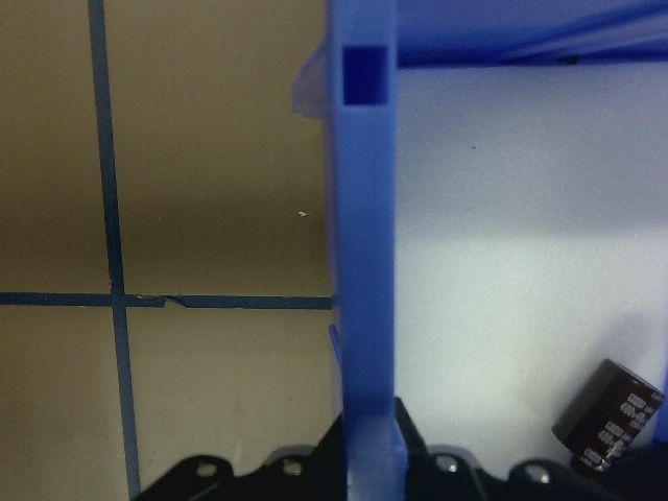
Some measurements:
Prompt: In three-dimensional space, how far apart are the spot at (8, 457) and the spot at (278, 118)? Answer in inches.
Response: It's about 14.0 inches.

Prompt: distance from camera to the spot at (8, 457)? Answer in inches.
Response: About 15.7 inches from the camera.

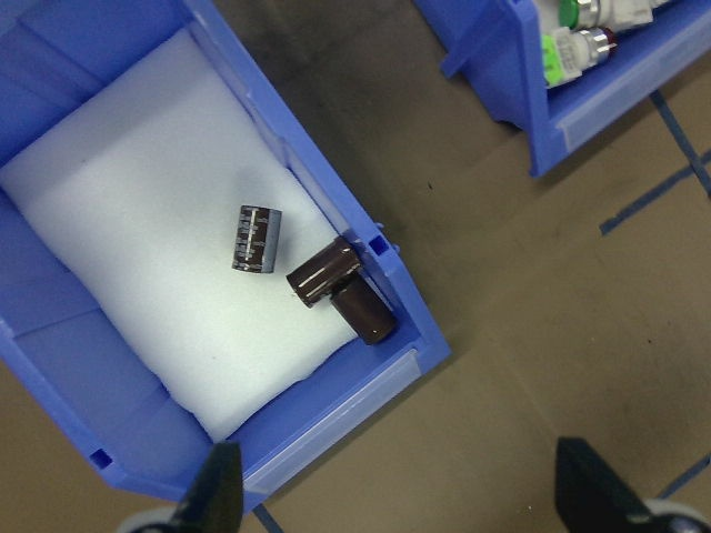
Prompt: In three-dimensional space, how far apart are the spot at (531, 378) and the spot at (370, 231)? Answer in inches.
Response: It's about 9.6 inches.

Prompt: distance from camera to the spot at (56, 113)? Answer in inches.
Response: About 13.9 inches from the camera.

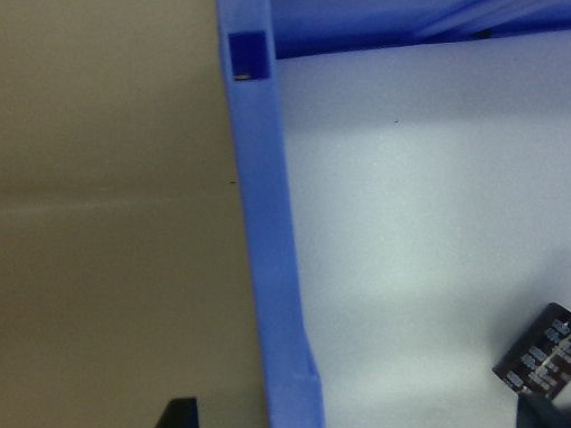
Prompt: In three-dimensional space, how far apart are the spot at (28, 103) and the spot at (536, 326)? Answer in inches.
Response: It's about 10.4 inches.

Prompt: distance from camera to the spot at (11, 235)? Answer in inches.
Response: About 10.1 inches from the camera.

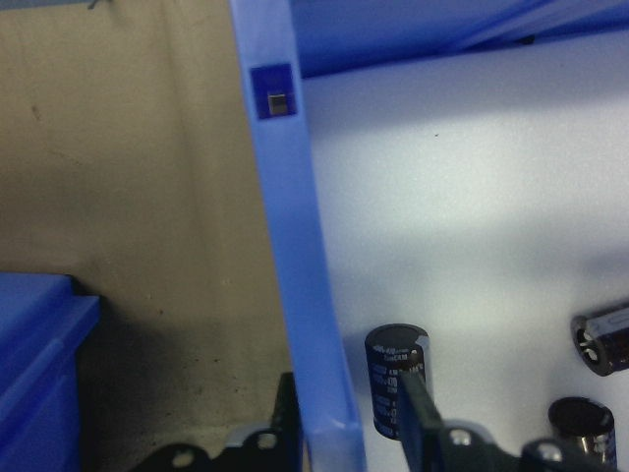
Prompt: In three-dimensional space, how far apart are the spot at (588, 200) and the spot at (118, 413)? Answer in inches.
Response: It's about 11.0 inches.

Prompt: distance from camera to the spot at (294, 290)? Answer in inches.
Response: About 4.2 inches from the camera.

